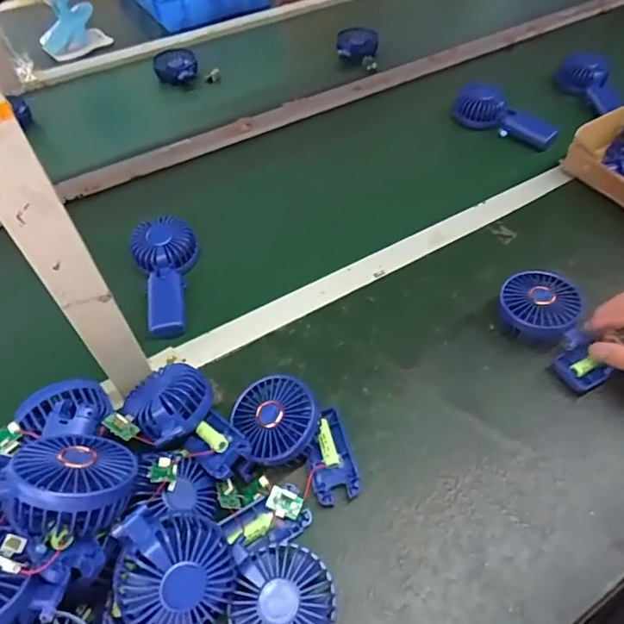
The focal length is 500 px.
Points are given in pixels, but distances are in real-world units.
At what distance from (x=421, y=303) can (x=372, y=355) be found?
0.103 metres

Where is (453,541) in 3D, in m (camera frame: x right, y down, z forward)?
(0.127, 0.205, 0.449)

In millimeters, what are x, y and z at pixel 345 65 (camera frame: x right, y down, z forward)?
(69, -513, 1044)

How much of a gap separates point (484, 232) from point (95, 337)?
0.519 metres

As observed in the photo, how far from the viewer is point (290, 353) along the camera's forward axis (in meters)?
0.584

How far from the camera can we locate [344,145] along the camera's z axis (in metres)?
0.865

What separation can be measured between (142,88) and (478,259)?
0.767 m

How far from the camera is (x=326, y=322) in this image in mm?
612

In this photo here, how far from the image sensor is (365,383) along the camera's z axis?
0.558 m

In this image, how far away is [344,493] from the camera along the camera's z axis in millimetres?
473

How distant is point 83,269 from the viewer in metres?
0.403

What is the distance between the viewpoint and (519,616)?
1.339 feet

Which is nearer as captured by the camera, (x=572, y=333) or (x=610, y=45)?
(x=572, y=333)

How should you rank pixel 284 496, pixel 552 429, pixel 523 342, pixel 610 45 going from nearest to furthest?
pixel 284 496
pixel 552 429
pixel 523 342
pixel 610 45

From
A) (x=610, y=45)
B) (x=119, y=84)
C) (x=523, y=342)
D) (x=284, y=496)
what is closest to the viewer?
(x=284, y=496)

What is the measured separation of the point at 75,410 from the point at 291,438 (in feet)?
0.658

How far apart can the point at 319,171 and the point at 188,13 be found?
23.49 inches

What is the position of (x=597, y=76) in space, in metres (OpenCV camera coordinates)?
(0.540, -0.446, 0.951)

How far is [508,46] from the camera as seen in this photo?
1115 mm

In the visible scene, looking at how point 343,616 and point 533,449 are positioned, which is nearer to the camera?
point 343,616

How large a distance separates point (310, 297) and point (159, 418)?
252mm

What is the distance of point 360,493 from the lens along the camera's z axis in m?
0.472

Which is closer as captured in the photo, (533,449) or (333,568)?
(333,568)
